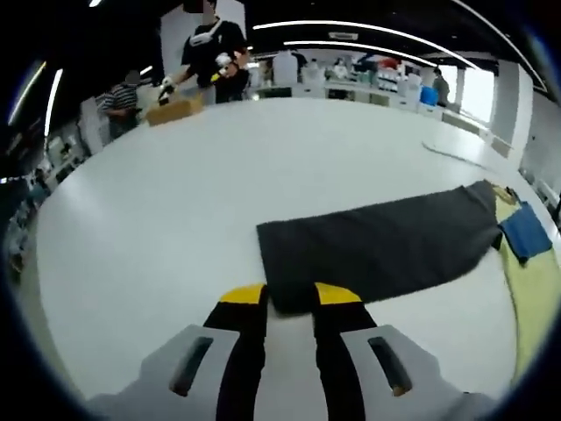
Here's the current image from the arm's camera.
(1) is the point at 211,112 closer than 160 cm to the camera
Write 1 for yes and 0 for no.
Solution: 1
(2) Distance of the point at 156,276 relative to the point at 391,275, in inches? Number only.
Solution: 8.0
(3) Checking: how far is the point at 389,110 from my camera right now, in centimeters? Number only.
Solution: 69.7
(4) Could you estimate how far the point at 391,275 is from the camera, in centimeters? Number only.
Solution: 12.5
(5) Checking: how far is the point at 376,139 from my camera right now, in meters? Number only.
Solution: 0.360
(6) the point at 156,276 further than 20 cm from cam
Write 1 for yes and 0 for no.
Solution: 0
